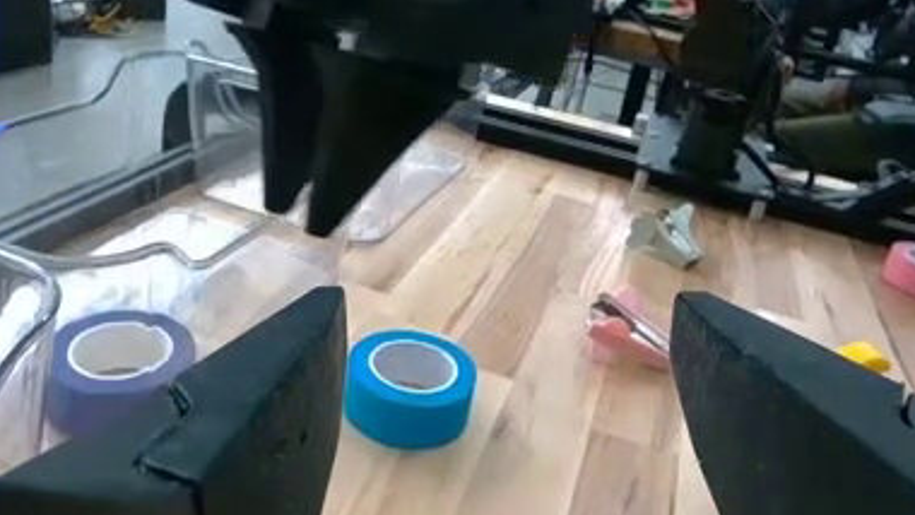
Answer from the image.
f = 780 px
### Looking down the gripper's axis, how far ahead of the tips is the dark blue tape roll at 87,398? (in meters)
about 0.170 meters

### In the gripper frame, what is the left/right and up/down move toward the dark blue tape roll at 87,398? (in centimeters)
15.4 centimeters left and 12.5 centimeters down

